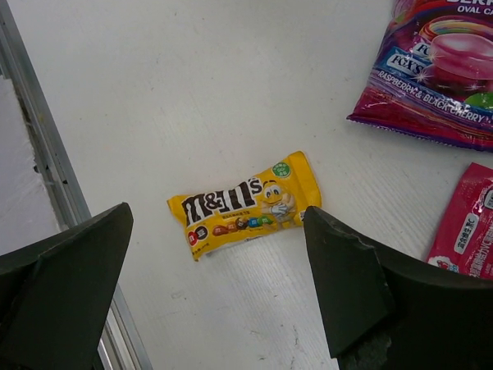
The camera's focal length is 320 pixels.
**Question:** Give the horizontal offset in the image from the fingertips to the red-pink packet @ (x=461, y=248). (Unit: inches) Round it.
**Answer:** About 7 in to the right, I think.

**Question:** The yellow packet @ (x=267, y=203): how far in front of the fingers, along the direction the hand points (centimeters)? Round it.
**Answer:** About 7 cm along the axis.

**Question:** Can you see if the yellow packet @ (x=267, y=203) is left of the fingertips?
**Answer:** No.

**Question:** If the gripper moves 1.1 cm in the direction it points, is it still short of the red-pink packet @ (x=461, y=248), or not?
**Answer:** Yes.

